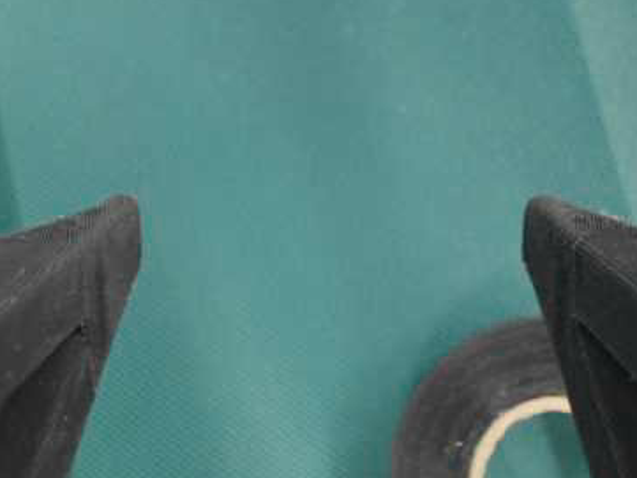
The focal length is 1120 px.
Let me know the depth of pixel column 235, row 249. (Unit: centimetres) around 26.0 centimetres
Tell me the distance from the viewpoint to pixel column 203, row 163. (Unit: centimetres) around 26.2 centimetres
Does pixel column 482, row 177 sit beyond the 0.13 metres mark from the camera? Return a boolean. true
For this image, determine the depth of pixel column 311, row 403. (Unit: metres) around 0.256 metres
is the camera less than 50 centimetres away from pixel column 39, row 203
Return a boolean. true
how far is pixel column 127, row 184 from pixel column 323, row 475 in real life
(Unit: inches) around 3.2 inches
